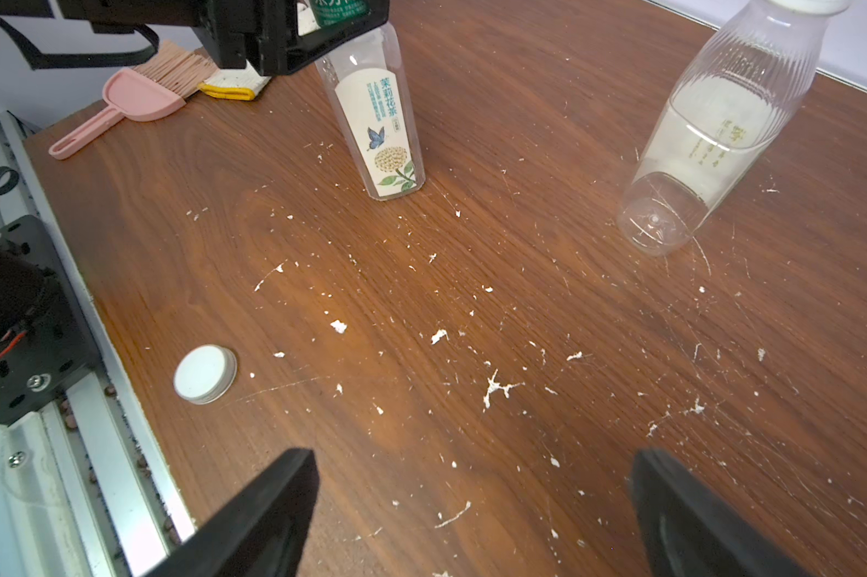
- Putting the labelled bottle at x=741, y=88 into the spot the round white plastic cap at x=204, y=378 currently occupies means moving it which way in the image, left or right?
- Left
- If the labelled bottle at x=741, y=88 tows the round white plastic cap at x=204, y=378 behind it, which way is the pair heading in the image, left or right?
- Right
